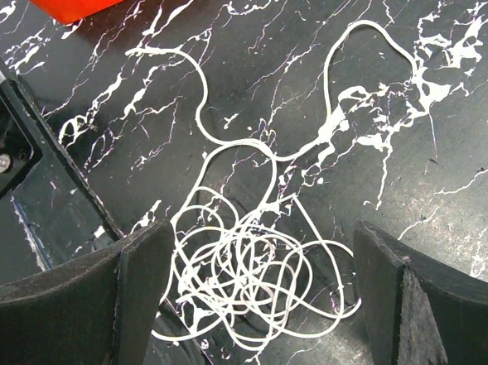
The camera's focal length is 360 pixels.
Question: In which direction and by how much should the end effector translate sideways to align with the orange tray at (70,0)? Tell me briefly.
Answer: Approximately 19.7 cm to the left.

Question: Tell me whether the jaws would still fall short of the orange tray at (70,0) once pushed 43 cm along their axis. True or false?
Answer: False

